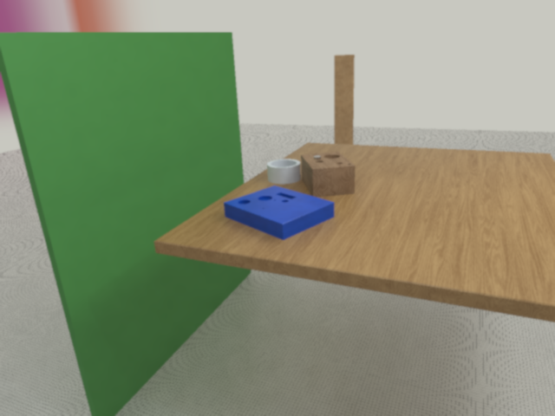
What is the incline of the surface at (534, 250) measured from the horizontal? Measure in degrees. 0°
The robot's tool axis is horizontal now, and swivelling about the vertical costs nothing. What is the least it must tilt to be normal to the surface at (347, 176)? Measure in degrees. 0°
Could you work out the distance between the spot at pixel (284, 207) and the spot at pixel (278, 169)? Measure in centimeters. 28.7 cm
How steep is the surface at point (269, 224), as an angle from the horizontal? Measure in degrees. 89°
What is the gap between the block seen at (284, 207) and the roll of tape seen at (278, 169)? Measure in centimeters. 12.3 cm
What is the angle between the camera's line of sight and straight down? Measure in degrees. 69°
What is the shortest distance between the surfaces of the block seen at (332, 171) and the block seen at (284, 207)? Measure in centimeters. 6.7 cm
